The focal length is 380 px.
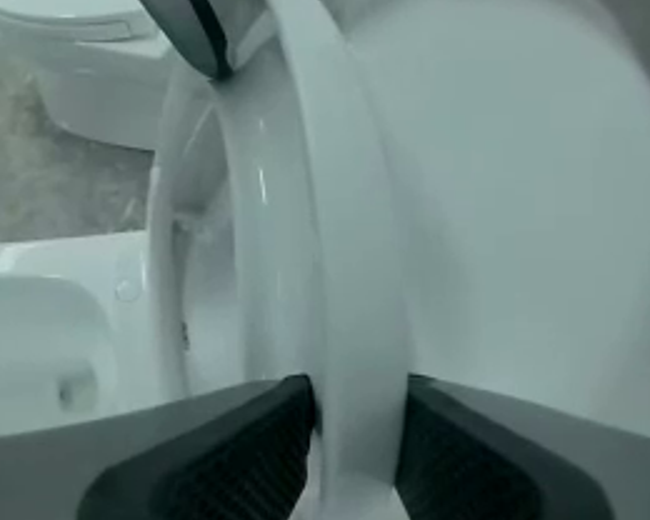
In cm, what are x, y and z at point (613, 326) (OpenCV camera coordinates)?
(10.2, 2.8, 11.5)

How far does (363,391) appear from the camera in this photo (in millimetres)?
93

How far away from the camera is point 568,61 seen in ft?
0.399

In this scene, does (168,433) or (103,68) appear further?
(103,68)

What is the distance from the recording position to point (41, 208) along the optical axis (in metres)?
0.843

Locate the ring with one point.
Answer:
(303, 193)

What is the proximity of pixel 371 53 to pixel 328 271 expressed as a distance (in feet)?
0.590

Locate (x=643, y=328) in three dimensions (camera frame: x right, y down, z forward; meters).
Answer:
(0.108, 0.028, 0.106)

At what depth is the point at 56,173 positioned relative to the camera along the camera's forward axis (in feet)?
2.919

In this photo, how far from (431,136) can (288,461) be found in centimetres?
15.6

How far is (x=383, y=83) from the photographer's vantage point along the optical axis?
20.4cm

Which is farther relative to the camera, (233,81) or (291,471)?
(233,81)

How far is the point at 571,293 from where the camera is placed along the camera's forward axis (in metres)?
0.129

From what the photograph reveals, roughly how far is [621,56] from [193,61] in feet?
0.572

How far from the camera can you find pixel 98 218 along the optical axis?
0.896m

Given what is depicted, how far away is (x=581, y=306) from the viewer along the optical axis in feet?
0.412

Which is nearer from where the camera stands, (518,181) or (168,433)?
(168,433)

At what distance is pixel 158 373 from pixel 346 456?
41.0 cm
